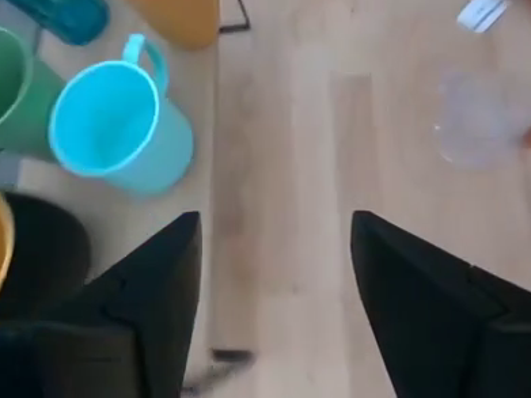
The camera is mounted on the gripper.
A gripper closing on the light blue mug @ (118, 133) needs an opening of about 0.082 meters.
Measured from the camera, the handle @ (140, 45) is 0.329 meters away.
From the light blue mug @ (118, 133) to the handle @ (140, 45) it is 0.073 meters.
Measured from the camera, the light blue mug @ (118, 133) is 0.352 meters away.
